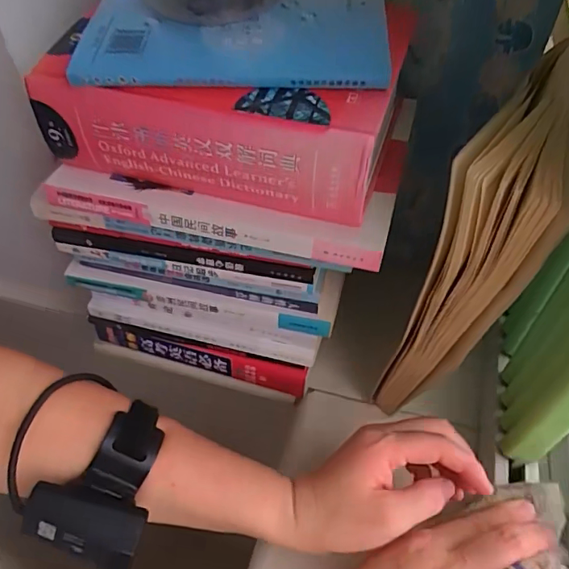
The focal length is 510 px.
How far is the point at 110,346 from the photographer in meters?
0.489

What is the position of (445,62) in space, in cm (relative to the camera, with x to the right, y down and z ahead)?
(11.8, -16.4, 39.5)

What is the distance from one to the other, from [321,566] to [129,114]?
331 mm

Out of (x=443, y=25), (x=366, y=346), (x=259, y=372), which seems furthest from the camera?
(x=366, y=346)

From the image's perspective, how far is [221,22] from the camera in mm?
308

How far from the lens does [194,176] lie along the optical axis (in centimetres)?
32.0

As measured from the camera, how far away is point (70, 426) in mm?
308

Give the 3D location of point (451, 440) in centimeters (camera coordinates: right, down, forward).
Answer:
(10.8, 10.2, 33.1)

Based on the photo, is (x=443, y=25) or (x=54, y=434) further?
(x=443, y=25)

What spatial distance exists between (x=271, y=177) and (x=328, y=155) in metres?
0.040

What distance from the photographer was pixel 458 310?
1.077 ft

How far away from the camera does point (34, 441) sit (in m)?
0.294

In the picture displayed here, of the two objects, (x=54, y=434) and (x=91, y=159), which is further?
(x=91, y=159)

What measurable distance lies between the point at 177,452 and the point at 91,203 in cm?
17.8

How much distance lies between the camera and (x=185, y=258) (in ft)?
1.229

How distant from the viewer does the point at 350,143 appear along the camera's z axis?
0.878ft

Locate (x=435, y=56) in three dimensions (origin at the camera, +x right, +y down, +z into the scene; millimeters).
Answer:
(109, -166, 388)

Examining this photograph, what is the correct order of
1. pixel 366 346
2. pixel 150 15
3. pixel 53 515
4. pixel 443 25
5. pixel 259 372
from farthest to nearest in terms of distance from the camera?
pixel 366 346, pixel 259 372, pixel 443 25, pixel 150 15, pixel 53 515

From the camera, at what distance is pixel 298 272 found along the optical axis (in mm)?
361

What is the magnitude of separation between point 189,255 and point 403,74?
0.703 feet

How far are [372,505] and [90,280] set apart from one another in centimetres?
28.4

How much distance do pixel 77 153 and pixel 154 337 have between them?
18.1 centimetres

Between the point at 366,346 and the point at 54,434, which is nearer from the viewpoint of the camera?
the point at 54,434
